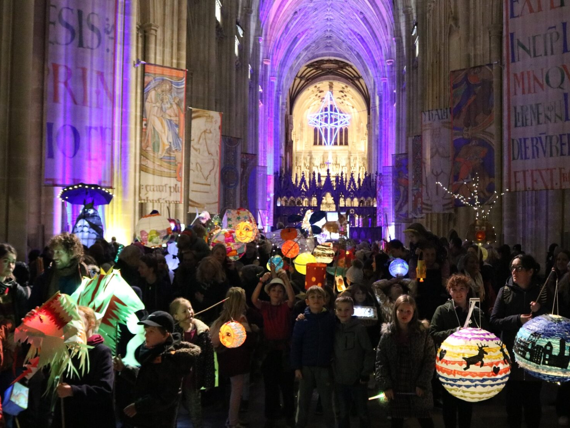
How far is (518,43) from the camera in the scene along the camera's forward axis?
9981 mm

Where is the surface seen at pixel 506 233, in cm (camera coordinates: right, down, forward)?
(445, 38, 1463)

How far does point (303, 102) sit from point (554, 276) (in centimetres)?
6474

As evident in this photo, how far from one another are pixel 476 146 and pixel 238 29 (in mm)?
20962

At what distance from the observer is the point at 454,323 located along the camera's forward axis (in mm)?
5748

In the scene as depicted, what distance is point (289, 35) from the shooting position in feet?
164

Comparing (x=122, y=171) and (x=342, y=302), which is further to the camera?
(x=122, y=171)

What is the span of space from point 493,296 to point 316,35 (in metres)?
48.6

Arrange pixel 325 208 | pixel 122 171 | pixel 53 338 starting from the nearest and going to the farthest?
1. pixel 53 338
2. pixel 122 171
3. pixel 325 208

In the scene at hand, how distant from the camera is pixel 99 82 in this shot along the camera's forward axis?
11.3 meters

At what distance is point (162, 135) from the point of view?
46.2 feet

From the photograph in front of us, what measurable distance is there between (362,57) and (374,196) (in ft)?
35.0

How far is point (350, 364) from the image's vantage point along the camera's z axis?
596 cm

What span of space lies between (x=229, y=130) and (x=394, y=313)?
2542cm

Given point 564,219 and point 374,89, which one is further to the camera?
point 374,89

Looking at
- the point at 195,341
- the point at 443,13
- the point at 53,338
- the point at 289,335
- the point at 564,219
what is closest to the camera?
the point at 53,338

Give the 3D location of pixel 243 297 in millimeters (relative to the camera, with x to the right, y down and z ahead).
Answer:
(-369, 741, 6555)

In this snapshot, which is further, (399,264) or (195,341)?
(399,264)

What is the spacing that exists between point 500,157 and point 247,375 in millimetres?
9447

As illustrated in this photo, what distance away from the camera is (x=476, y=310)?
595cm

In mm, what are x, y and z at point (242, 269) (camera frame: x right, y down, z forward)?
(-507, 660, 8688)

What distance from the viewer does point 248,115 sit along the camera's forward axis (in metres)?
37.6

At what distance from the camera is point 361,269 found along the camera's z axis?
8.90 m
